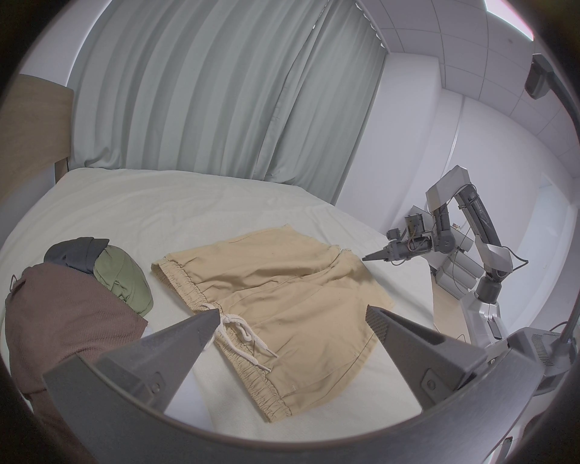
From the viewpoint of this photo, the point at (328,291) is 316 mm away.
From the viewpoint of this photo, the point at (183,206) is 485 mm away.
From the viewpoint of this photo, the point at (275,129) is 1154 mm away.
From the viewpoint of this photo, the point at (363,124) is 1745 mm away.
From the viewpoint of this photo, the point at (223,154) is 1040 mm away.
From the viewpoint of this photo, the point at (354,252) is 587 mm away.
